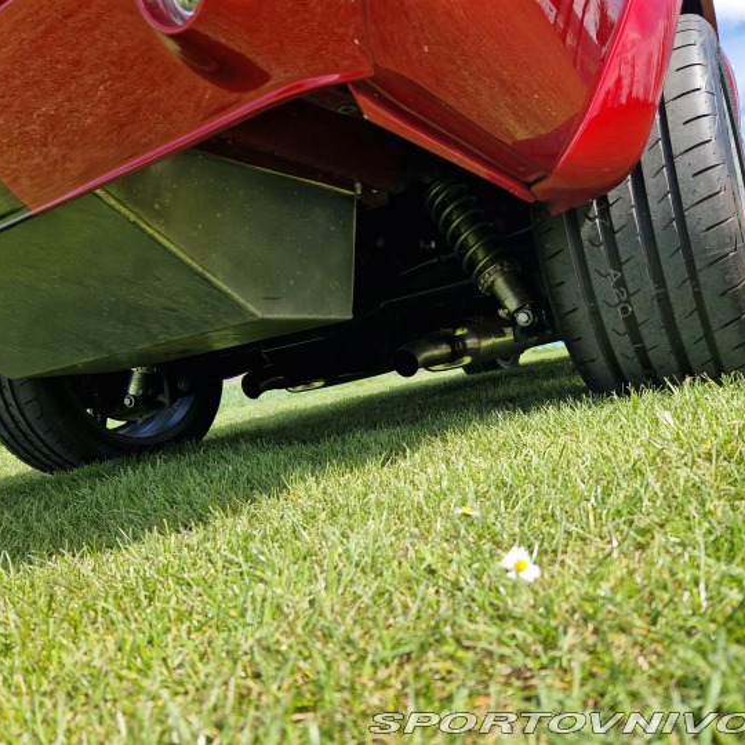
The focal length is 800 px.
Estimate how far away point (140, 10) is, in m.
0.810
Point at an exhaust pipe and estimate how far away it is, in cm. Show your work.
Pixel: (462, 348)
Opposite edges: (392, 360), (553, 334)
Span in pixels = sqrt((553 - 392)^2 + (360 - 334)^2) = 163 px
Actual span ≈ 31.1 cm
Depth = focal length * actual span / span in pixels = 800 * 31.1 / 163 = 152.6 cm
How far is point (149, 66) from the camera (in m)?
0.848
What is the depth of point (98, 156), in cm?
91.6
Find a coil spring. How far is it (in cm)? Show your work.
Pixel: (465, 228)
Opposite edges: (438, 181), (484, 289)
Span in pixels = sqrt((484 - 438)^2 + (289 - 181)^2) = 117 px
Actual span ≈ 18.6 cm
Depth = focal length * actual span / span in pixels = 800 * 18.6 / 117 = 127.2 cm
